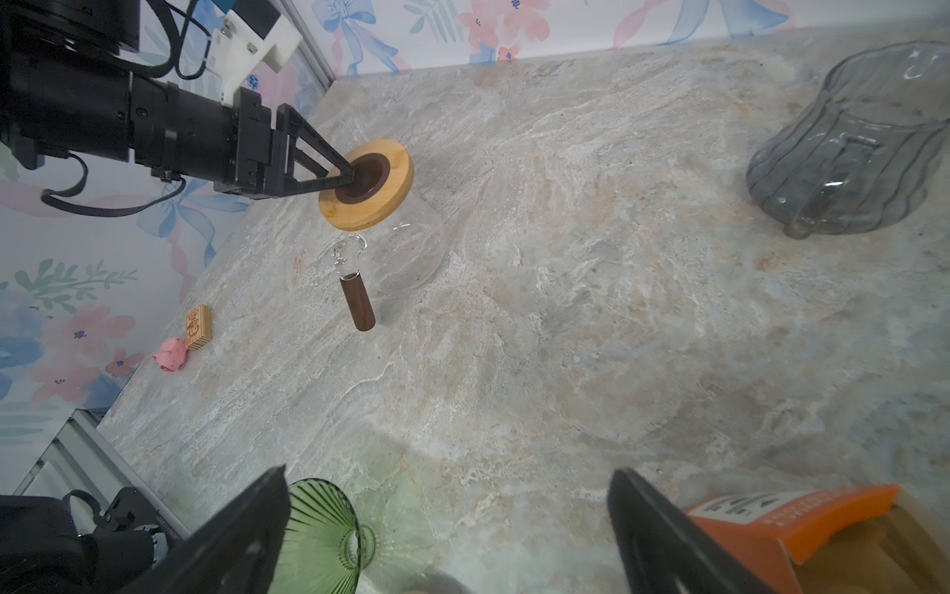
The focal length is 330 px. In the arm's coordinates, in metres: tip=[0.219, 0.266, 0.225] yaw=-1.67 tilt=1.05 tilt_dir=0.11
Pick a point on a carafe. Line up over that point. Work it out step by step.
Carafe: at (411, 251)
Going straight down, the gripper lands at: (534, 501)
Offset right in the picture ≈ -0.118 m
Offset up in the picture ≈ 0.262 m
Picture right, in the arm's axes = (cos(yaw), sin(yaw)) = (cos(-1.67), sin(-1.67)) = (-0.099, -0.995)
Picture up, in the arm's axes = (-sin(yaw), cos(yaw)) = (0.995, -0.099)
Move = offset right × picture right + offset up × picture up = -0.118 × (-0.099, -0.995) + 0.262 × (0.995, -0.099) = (0.272, 0.091) m
New position = tip + move = (0.219, 0.266) + (0.272, 0.091) = (0.491, 0.357) m
Distance to move = √(0.272² + 0.091²) = 0.287 m
Lined up before the move (within 0.02 m)? 0.287 ≥ 0.02, so no
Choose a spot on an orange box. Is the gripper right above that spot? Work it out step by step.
Orange box: at (792, 519)
Going straight down, the gripper lands at: (534, 501)
Offset right in the picture ≈ 0.122 m
Offset up in the picture ≈ -0.010 m
Picture right, in the arm's axes = (cos(yaw), sin(yaw)) = (cos(-1.67), sin(-1.67)) = (-0.099, -0.995)
Picture up, in the arm's axes = (-sin(yaw), cos(yaw)) = (0.995, -0.099)
Move = offset right × picture right + offset up × picture up = 0.122 × (-0.099, -0.995) + (-0.010) × (0.995, -0.099) = (-0.022, -0.120) m
New position = tip + move = (0.219, 0.266) + (-0.022, -0.120) = (0.197, 0.146) m
Distance to move = √((-0.022)² + (-0.120)²) = 0.122 m
Lined up (within 0.02 m)? 0.122 ≥ 0.02, so no
